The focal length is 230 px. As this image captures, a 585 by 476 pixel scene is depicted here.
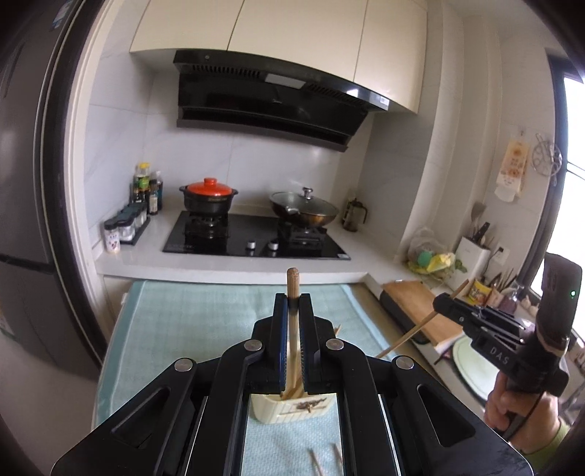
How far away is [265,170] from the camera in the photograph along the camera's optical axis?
1.18m

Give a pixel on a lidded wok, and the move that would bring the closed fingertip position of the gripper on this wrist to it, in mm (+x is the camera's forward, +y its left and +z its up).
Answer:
(304,211), offset (775, -53, 162)

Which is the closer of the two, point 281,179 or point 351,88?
point 351,88

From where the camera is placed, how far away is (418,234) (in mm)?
982

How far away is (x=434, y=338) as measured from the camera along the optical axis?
1.753 ft

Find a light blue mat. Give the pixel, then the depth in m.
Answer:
(205, 315), 0.590 m

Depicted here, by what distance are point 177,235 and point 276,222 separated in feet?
1.73

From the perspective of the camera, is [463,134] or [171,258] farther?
[463,134]

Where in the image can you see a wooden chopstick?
(293, 289)

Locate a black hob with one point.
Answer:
(256, 238)

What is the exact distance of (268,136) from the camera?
3.609ft

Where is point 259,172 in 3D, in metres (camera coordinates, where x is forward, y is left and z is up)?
(1.179, 0.168, 0.379)

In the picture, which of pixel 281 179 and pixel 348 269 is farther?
pixel 281 179

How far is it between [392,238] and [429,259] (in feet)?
0.75

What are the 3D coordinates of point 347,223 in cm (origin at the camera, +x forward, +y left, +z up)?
(133.2, -34.0, 11.7)

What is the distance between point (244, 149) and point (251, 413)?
1127 mm

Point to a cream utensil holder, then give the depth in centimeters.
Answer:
(293, 408), 31.9 centimeters

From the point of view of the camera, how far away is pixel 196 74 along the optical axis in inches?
26.71

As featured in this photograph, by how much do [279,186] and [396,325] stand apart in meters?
0.92

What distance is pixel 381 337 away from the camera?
63.9 cm

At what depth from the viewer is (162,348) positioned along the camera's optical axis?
44.9cm

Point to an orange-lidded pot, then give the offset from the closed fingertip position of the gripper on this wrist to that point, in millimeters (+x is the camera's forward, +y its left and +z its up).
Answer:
[208, 198], offset (693, 316, 206)

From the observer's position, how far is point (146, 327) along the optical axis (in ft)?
1.59
